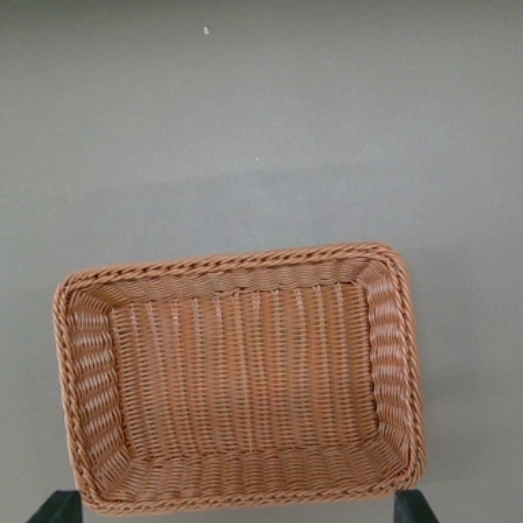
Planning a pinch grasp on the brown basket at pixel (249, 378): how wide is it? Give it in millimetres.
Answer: I'd put it at 231 mm.
